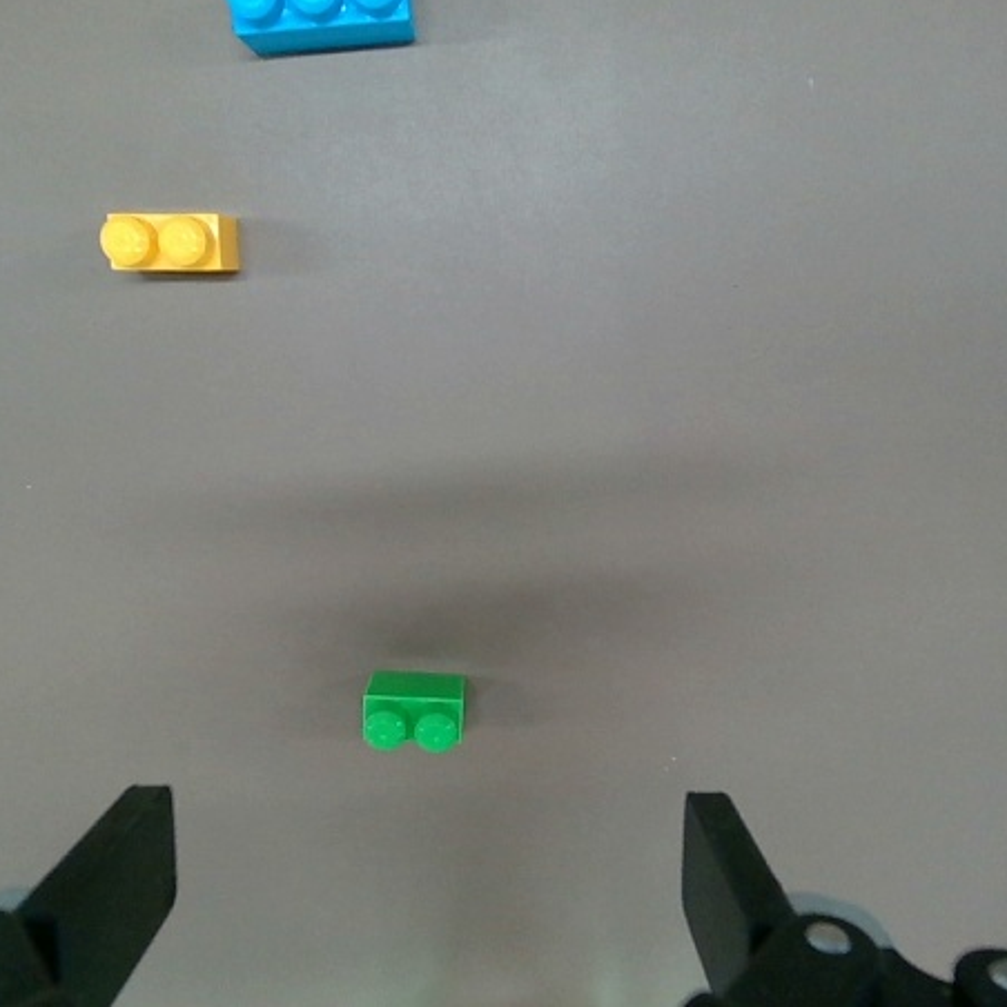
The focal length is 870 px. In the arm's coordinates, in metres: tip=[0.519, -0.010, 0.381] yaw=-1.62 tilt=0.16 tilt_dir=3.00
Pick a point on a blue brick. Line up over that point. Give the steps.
Blue brick: pixel (310, 5)
Spot straight below the gripper: (480, 430)
Error right in the image ≈ -0.081 m
Error up in the image ≈ 0.230 m
Image right, in the arm's axes = (cos(yaw), sin(yaw)) = (cos(-1.62), sin(-1.62)) = (-0.049, -0.999)
Image up, in the arm's axes = (-sin(yaw), cos(yaw)) = (0.999, -0.049)
Move = error right × image right + error up × image up = -0.081 × (-0.049, -0.999) + 0.230 × (0.999, -0.049) = (0.234, 0.070) m
Goal = tip + move = (0.519, -0.010) + (0.234, 0.070) = (0.753, 0.060) m
Length of the move = √(0.234² + 0.070²) = 0.244 m
Already lined up (within 0.02 m)? 0.244 ≥ 0.02, so no
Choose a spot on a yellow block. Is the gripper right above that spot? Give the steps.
Yellow block: pixel (137, 239)
Spot straight below the gripper: (480, 430)
Error right in the image ≈ -0.184 m
Error up in the image ≈ 0.117 m
Image right, in the arm's axes = (cos(yaw), sin(yaw)) = (cos(-1.62), sin(-1.62)) = (-0.049, -0.999)
Image up, in the arm's axes = (-sin(yaw), cos(yaw)) = (0.999, -0.049)
Move = error right × image right + error up × image up = -0.184 × (-0.049, -0.999) + 0.117 × (0.999, -0.049) = (0.126, 0.178) m
Goal = tip + move = (0.519, -0.010) + (0.126, 0.178) = (0.645, 0.168) m
Length of the move = √(0.126² + 0.178²) = 0.218 m
Lined up (within 0.02 m)? 0.218 ≥ 0.02, so no
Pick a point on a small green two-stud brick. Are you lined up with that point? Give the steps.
Small green two-stud brick: pixel (419, 707)
Spot straight below the gripper: (480, 430)
Error right in the image ≈ -0.040 m
Error up in the image ≈ -0.166 m
Image right, in the arm's axes = (cos(yaw), sin(yaw)) = (cos(-1.62), sin(-1.62)) = (-0.049, -0.999)
Image up, in the arm's axes = (-sin(yaw), cos(yaw)) = (0.999, -0.049)
Move = error right × image right + error up × image up = -0.040 × (-0.049, -0.999) + (-0.166) × (0.999, -0.049) = (-0.164, 0.048) m
Goal = tip + move = (0.519, -0.010) + (-0.164, 0.048) = (0.355, 0.038) m
Length of the move = √((-0.164)² + 0.048²) = 0.171 m
Lined up (within 0.02 m)? 0.171 ≥ 0.02, so no
